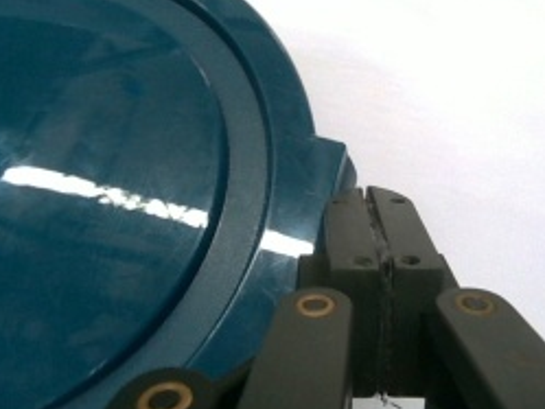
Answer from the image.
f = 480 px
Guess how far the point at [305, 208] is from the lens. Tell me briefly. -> 4.2 inches or so.
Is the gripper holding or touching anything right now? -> Its closed fingers are right by the rim of the round object and may be touching it, but they don't seem to be holding anything.
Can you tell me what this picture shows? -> It shows a dark gripper with its fingers closed beside the tabbed edge of a shiny, round, blue lid-like object on a white surface.
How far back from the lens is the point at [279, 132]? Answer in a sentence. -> Its depth is about 4.8 inches.
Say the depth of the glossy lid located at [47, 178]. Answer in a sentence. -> It's roughly 5.2 inches from the lens.
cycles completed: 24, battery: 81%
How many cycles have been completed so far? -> 24 cycles
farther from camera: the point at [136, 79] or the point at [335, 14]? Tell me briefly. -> Farther: the point at [335, 14]
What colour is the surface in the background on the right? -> The surface on the right is white.
